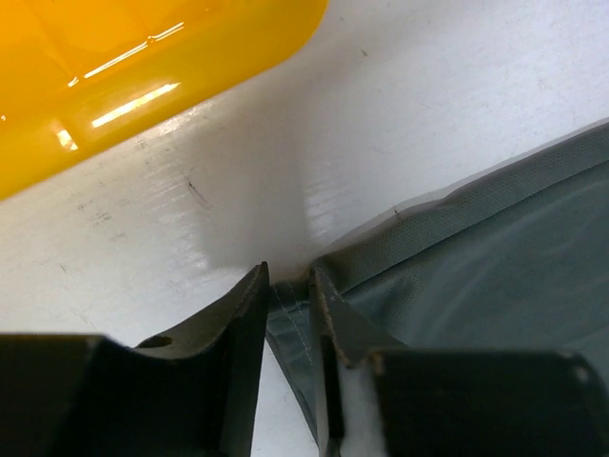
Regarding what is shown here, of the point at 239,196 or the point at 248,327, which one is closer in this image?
the point at 248,327

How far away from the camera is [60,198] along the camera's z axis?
138 millimetres

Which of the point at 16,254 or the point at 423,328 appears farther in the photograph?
the point at 423,328

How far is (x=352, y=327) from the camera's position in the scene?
8.6 centimetres

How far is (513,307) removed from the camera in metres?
0.19

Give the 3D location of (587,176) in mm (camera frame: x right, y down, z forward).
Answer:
(130, -25, 168)

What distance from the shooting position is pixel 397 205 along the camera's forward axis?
0.16 m

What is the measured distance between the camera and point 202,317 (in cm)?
9.1

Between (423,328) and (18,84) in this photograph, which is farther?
(423,328)

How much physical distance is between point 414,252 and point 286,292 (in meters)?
0.06

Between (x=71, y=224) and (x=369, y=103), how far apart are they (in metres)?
0.12

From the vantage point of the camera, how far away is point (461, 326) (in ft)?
0.62

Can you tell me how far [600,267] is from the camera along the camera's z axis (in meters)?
0.19

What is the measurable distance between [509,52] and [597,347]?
17.5cm

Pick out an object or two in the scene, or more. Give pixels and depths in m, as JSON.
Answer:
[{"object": "glossy yellow bin", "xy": [143, 57], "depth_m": 0.123}]

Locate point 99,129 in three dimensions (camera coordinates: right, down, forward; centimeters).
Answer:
(-7.1, -3.6, 12.9)

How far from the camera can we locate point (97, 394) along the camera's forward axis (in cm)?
4.1

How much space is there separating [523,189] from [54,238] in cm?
19.8
